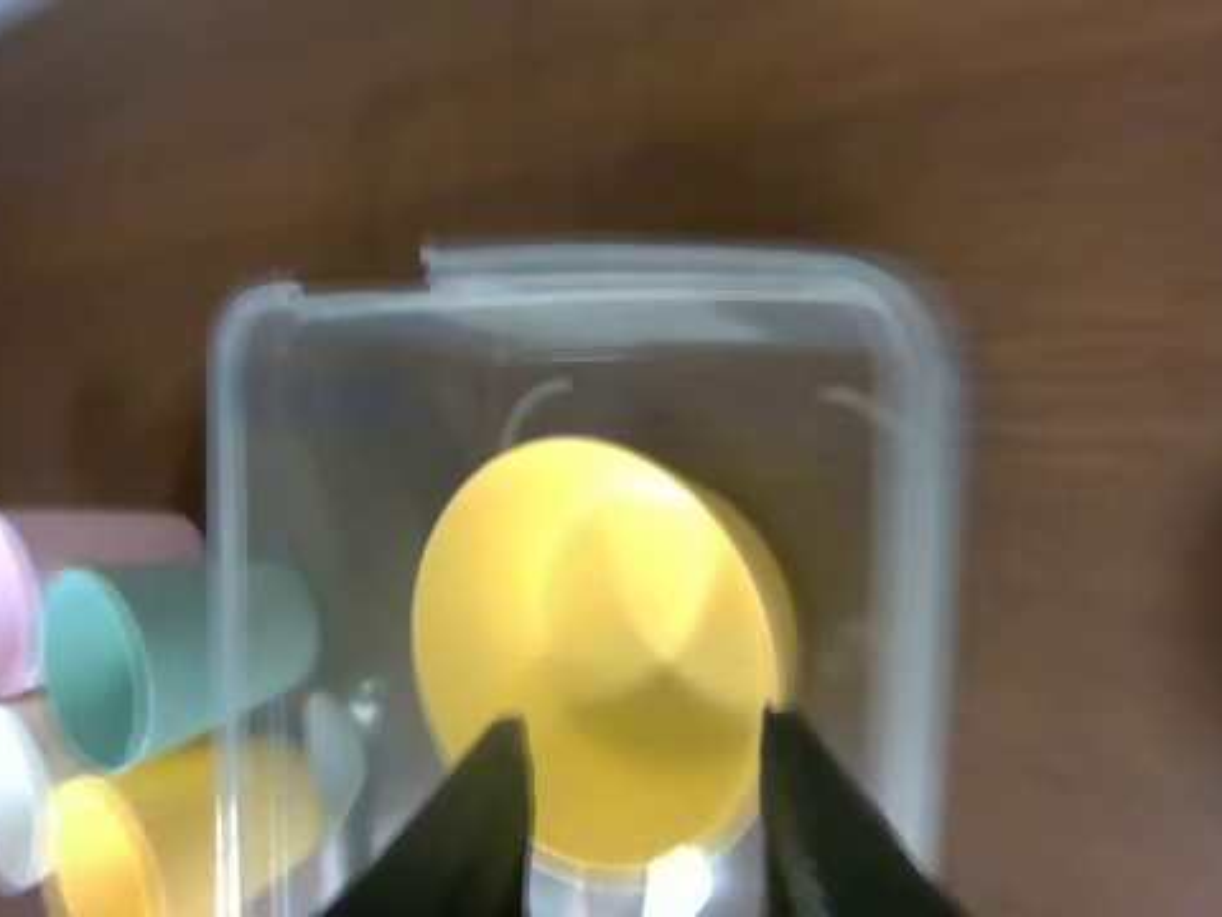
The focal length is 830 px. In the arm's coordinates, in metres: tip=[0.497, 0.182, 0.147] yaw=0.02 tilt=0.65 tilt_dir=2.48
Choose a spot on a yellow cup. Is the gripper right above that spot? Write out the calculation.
Yellow cup: at (602, 602)
Going straight down, the gripper lands at: (911, 568)
Error right in the image ≈ -0.096 m
Error up in the image ≈ -0.019 m
Image right, in the arm's axes = (cos(yaw), sin(yaw)) = (cos(0.02), sin(0.02)) = (1.000, 0.020)
Image up, in the arm's axes = (-sin(yaw), cos(yaw)) = (-0.020, 1.000)
Move = error right × image right + error up × image up = -0.096 × (1.000, 0.020) + (-0.019) × (-0.020, 1.000) = (-0.096, -0.021) m
New position = tip + move = (0.497, 0.182) + (-0.096, -0.021) = (0.401, 0.161) m
Length of the move = √((-0.096)² + (-0.021)²) = 0.098 m
Lined up (within 0.02 m)? 0.098 ≥ 0.02, so no
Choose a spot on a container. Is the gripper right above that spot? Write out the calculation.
Container: at (749, 360)
Going straight down, the gripper lands at: (911, 568)
Error right in the image ≈ -0.049 m
Error up in the image ≈ 0.058 m
Image right, in the arm's axes = (cos(yaw), sin(yaw)) = (cos(0.02), sin(0.02)) = (1.000, 0.020)
Image up, in the arm's axes = (-sin(yaw), cos(yaw)) = (-0.020, 1.000)
Move = error right × image right + error up × image up = -0.049 × (1.000, 0.020) + 0.058 × (-0.020, 1.000) = (-0.050, 0.057) m
New position = tip + move = (0.497, 0.182) + (-0.050, 0.057) = (0.447, 0.239) m
Length of the move = √((-0.050)² + 0.057²) = 0.076 m
Lined up (within 0.02 m)? 0.076 ≥ 0.02, so no
